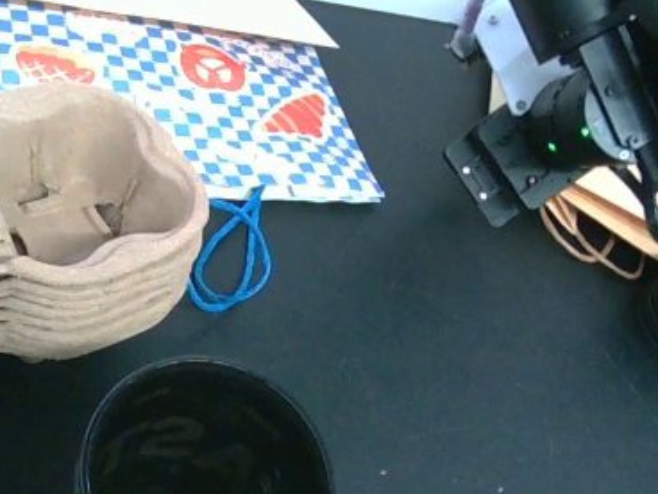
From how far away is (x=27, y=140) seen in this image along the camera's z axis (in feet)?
1.00

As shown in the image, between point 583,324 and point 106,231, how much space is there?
37.8cm

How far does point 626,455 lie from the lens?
477 mm

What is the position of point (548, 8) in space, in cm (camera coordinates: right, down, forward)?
(10.7, -11.6, 36.7)

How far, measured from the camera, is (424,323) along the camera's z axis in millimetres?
472

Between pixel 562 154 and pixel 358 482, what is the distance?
218 mm

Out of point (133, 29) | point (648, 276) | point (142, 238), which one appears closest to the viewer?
point (142, 238)

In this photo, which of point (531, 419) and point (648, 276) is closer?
point (531, 419)

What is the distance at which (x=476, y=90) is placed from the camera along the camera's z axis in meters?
0.70

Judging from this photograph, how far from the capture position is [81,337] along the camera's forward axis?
0.942ft

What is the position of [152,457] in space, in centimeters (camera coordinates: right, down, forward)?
(-7.3, 8.7, 27.9)

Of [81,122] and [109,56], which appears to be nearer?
[81,122]

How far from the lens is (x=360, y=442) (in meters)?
0.39

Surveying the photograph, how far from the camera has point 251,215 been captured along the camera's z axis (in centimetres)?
45.8

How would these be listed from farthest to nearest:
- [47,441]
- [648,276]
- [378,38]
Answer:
[378,38] → [648,276] → [47,441]

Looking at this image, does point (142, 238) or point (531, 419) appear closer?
point (142, 238)

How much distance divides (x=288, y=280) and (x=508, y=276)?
19.0cm

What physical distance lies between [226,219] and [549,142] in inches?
7.87

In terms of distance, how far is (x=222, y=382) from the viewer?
0.834ft

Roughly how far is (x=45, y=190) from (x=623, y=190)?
0.46 meters

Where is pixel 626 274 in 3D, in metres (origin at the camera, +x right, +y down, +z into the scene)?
(0.249, 0.025, 0.612)

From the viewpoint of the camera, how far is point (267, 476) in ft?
0.88

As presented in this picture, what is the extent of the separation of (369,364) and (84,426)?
0.18 m
